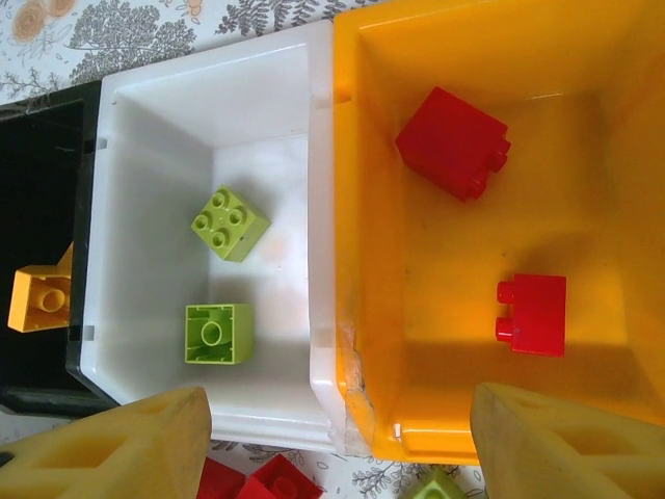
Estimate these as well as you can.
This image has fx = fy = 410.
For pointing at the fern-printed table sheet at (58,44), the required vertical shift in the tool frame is up.
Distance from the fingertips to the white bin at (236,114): 16.9cm.
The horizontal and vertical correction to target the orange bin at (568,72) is 10.4cm right and 6.8cm up.
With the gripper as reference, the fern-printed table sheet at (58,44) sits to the left.
